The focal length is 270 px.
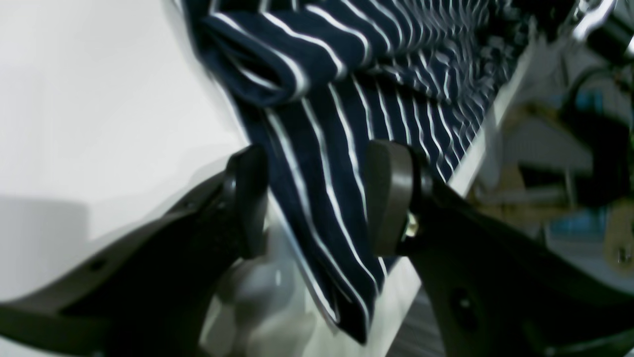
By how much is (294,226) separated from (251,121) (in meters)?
0.060

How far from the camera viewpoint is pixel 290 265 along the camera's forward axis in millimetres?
149

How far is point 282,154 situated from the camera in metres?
0.144

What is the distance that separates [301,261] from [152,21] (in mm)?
134

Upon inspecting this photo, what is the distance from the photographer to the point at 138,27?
0.110 metres

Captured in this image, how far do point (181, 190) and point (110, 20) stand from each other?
72mm

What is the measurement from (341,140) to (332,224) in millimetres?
53

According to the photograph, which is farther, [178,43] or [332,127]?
[332,127]

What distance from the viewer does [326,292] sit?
6.37 inches

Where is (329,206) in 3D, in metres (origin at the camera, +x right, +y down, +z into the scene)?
(0.004, 0.015, 0.162)

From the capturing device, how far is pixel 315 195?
0.156 metres

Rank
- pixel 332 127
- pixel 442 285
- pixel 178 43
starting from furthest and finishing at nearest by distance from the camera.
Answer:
pixel 332 127 > pixel 178 43 > pixel 442 285

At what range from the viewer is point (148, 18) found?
11.3 cm

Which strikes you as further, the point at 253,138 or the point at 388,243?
the point at 253,138

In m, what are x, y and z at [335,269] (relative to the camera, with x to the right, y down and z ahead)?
(0.008, 0.053, 0.161)

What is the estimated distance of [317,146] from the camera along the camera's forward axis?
0.519 ft

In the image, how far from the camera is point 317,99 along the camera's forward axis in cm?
16.0

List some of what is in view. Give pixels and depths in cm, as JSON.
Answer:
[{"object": "cloth", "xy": [327, 208], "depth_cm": 16.1}]
